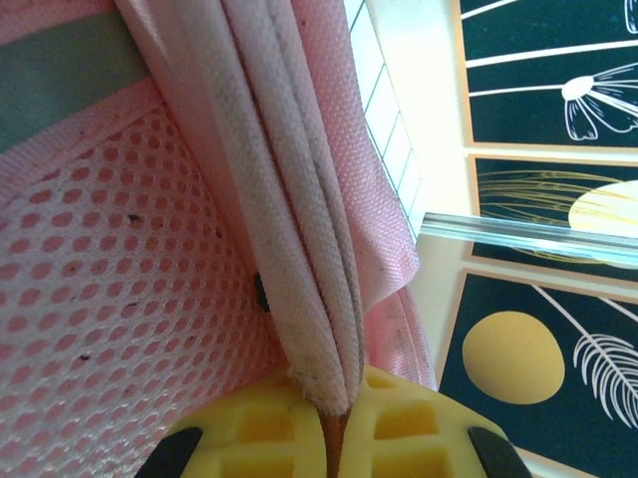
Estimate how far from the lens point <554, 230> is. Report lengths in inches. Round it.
32 in
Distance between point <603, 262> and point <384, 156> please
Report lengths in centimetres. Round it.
51 cm
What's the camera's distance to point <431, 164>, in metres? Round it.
0.76 m
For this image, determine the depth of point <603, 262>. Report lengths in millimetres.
773 mm
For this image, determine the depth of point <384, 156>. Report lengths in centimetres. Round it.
63 cm
